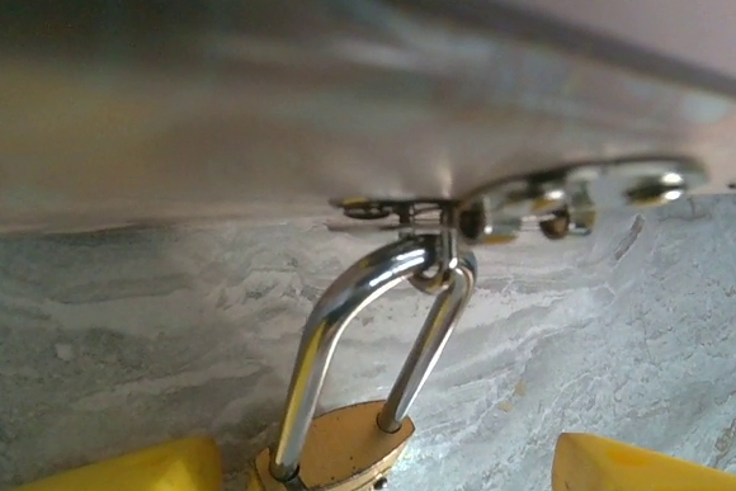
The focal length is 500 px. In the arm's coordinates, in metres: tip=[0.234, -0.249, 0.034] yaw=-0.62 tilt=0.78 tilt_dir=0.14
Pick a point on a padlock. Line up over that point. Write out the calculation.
Padlock: pixel (328, 471)
Going straight down, the gripper lands at: (373, 458)
Offset right in the image ≈ -0.009 m
Offset up in the image ≈ -0.001 m
Image right, in the arm's axes = (cos(yaw), sin(yaw)) = (cos(-0.62), sin(-0.62)) = (0.814, -0.581)
Image up, in the arm's axes = (-sin(yaw), cos(yaw)) = (0.581, 0.814)
Move = offset right × image right + offset up × image up = -0.009 × (0.814, -0.581) + (-0.001) × (0.581, 0.814) = (-0.008, 0.004) m
Goal = tip + move = (0.234, -0.249) + (-0.008, 0.004) = (0.226, -0.245) m
Distance to move = √((-0.008)² + 0.004²) = 0.009 m
Lined up already (within 0.02 m)? 0.009 < 0.02, so yes
